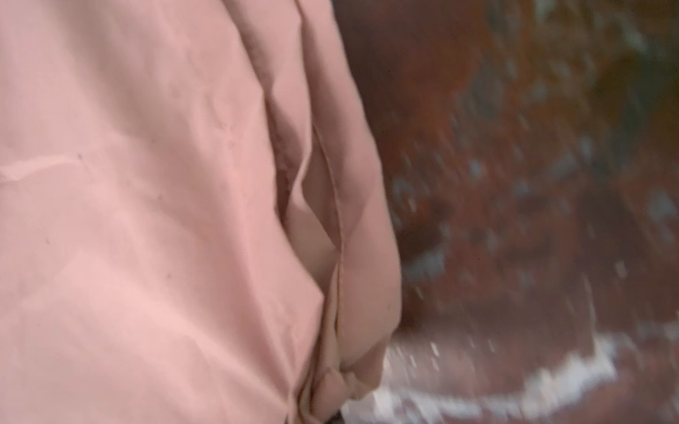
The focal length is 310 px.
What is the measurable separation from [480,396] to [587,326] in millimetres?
42

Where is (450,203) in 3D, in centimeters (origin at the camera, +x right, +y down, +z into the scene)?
(3.7, -0.2, 11.2)

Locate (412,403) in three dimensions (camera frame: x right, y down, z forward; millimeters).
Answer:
(28, 70, 123)

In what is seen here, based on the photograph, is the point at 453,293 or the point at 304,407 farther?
the point at 453,293

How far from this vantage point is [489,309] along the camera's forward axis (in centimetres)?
11.5

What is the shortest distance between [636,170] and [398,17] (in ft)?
0.279

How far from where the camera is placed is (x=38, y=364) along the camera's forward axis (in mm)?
117

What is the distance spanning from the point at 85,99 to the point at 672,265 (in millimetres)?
196

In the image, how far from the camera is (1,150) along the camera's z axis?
0.361 ft

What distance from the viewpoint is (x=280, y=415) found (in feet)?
0.408

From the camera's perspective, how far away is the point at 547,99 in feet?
0.344

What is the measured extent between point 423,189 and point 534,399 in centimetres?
8.2

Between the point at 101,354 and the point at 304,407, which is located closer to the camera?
the point at 304,407

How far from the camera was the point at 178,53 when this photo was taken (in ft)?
0.322

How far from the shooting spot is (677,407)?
114 mm

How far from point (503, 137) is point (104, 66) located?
0.132m

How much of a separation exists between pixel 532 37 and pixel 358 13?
0.175 feet

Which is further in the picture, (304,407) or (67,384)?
(67,384)

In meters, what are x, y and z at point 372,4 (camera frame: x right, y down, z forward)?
(0.010, -0.062, 0.105)

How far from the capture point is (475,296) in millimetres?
115

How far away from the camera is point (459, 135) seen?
0.356 ft
